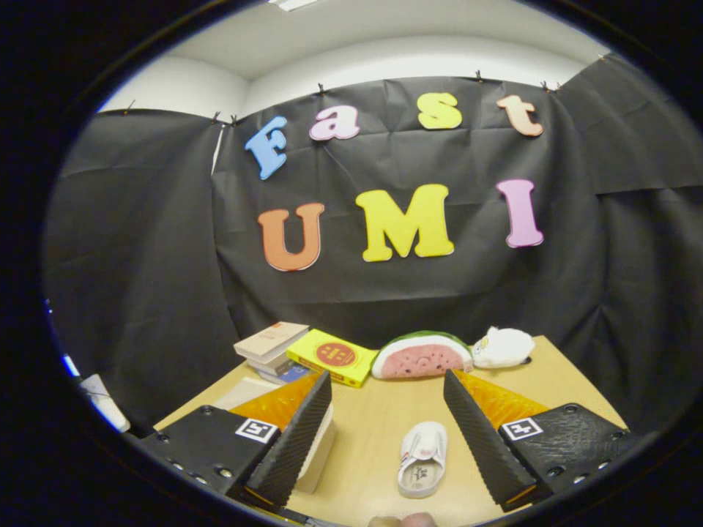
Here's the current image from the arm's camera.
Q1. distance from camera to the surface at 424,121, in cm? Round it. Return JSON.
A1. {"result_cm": 78}

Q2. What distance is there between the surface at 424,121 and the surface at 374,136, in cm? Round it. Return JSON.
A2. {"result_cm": 22}

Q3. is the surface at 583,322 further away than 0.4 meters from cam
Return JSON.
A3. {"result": true}

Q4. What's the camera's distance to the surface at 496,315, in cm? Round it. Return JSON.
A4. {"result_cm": 79}

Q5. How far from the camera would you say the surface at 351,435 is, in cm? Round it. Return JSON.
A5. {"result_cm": 38}

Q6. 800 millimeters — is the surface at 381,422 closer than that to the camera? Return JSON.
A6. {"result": true}

